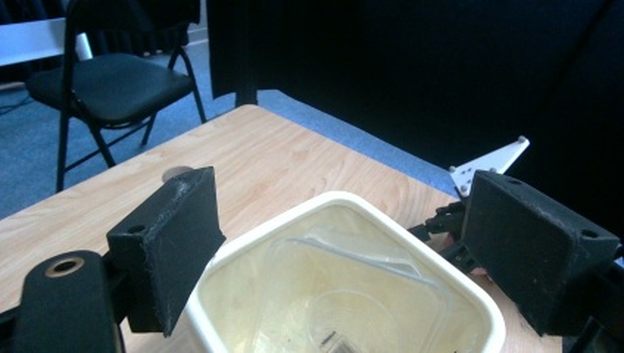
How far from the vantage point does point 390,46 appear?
125.0 centimetres

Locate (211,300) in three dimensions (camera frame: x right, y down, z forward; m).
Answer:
(-0.068, 0.084, 0.216)

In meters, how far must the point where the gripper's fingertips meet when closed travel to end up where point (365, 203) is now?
0.157

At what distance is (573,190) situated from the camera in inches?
42.29

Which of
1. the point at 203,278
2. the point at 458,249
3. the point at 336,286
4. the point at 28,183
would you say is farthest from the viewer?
the point at 28,183

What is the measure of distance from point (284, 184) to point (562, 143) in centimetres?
102.5

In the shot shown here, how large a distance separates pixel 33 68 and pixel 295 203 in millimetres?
1936

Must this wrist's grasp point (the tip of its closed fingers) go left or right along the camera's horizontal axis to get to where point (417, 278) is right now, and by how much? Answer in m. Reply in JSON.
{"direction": "right", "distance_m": 0.072}

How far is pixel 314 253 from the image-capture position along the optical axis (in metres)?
0.282

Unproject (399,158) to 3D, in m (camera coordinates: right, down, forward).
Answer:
(0.434, -0.093, 1.588)

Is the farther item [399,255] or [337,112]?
[337,112]

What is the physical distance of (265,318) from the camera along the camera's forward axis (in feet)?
0.935

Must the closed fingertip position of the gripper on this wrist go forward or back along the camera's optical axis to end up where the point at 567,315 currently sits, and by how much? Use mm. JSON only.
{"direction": "back", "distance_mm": 44}

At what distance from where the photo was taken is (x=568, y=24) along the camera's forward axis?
89.1cm

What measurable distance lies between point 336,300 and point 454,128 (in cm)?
110.2

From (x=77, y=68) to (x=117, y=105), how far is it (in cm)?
29.1

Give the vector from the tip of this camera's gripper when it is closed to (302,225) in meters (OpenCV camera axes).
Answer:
(-0.017, 0.031, 0.141)

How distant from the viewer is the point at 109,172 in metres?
0.456

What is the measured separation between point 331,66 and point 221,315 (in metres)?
1.390

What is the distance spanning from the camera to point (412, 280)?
0.825 ft

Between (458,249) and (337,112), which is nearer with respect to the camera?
(458,249)

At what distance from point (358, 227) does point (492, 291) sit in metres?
0.230

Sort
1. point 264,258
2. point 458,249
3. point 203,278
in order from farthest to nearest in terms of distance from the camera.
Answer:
1. point 458,249
2. point 264,258
3. point 203,278

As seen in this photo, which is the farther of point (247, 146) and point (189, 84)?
point (189, 84)

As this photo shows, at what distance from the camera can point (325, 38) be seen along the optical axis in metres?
1.426

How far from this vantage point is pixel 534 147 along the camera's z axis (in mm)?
1089

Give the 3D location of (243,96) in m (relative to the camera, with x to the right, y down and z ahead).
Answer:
(-0.339, -0.399, 1.580)
